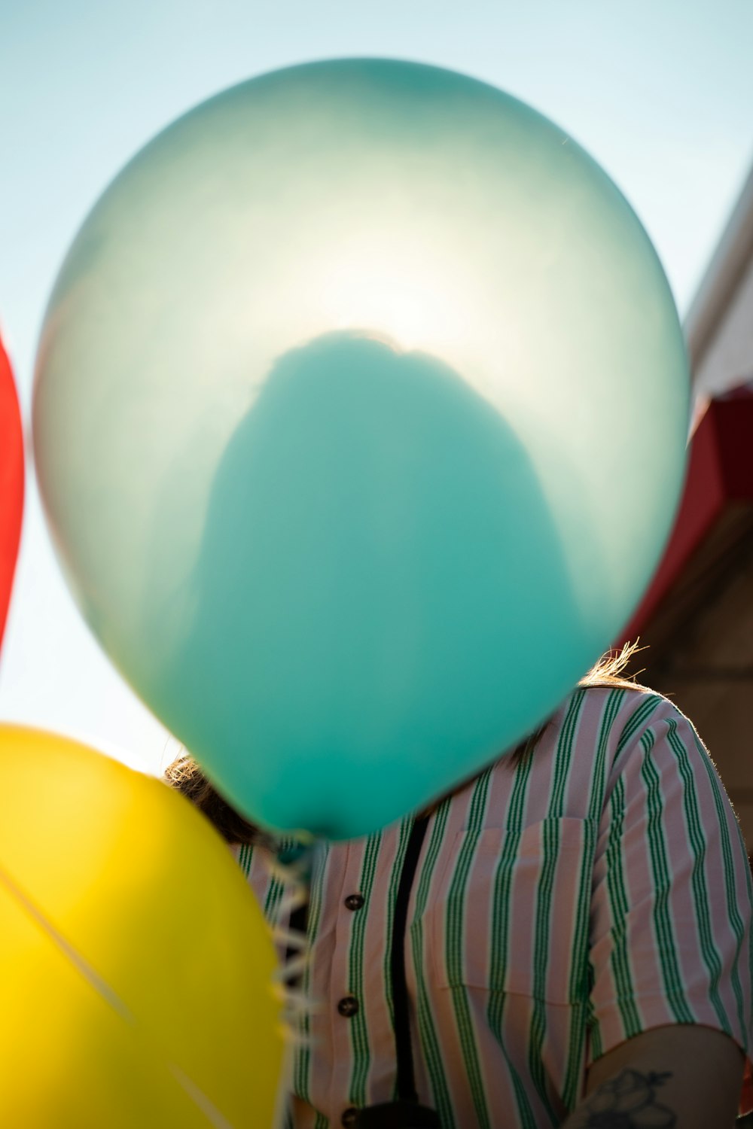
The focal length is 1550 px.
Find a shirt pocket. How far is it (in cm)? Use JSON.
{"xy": [513, 910], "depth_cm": 111.5}
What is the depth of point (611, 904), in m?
1.084
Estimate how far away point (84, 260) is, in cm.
93.5
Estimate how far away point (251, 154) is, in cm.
91.4
